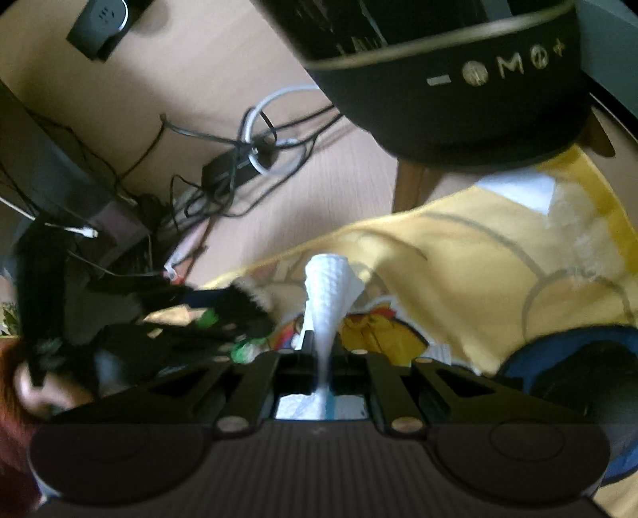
What's farther from the viewpoint: the folded white paper towel at x=327, y=291 or the spot at x=431, y=291?
(A) the spot at x=431, y=291 (B) the folded white paper towel at x=327, y=291
(A)
The black appliance at x=459, y=92 — depth?
(A) 157 mm (B) 109 mm (C) 226 mm
(B)
Can you tell if the spot at x=500, y=177 is more than 430 mm away from the camera?
(A) No (B) Yes
(A)
Which one is closer to the lens, the spot at x=412, y=218 or the container at x=458, y=116, in this image?
(A) the spot at x=412, y=218 (B) the container at x=458, y=116
(B)
How far into the scene is the spot at x=298, y=177, counting from the camera?
(A) 165 mm (B) 355 mm
(B)
Say the depth of the spot at x=242, y=138.
(A) 311 mm (B) 676 mm
(A)
